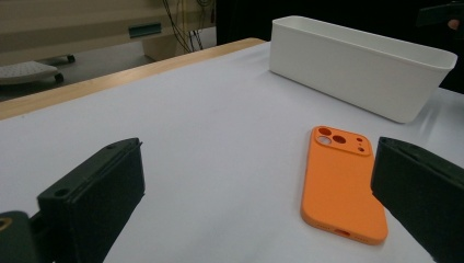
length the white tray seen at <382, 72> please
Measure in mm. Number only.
258
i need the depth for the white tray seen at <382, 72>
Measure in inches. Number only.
13.4
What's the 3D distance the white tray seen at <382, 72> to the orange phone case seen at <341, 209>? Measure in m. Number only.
0.230
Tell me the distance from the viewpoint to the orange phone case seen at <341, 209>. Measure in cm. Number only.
21.9
